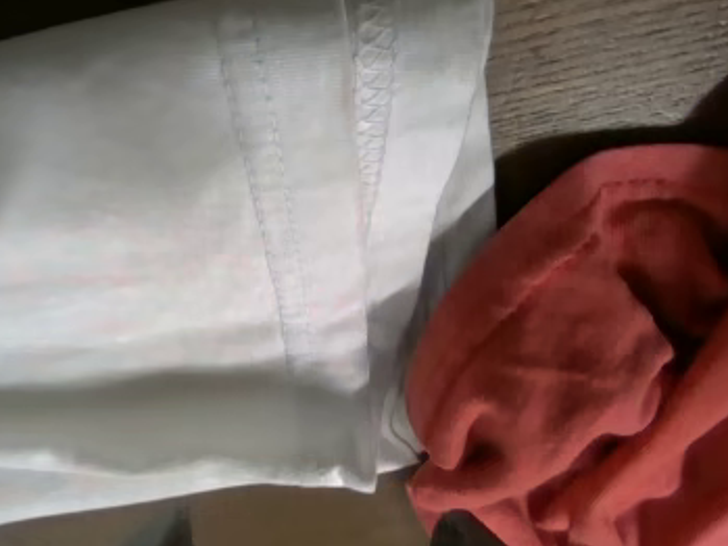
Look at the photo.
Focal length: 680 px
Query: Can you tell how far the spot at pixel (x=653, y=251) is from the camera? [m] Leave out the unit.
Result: 0.154
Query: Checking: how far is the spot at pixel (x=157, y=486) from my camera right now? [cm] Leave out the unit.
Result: 17.0
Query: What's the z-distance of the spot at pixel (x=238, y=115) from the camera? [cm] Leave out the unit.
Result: 11.0
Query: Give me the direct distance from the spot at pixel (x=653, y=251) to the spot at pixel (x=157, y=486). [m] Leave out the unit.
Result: 0.132
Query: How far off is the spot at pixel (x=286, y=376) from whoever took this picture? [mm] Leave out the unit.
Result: 163
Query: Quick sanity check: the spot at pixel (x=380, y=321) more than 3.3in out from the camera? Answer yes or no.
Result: yes
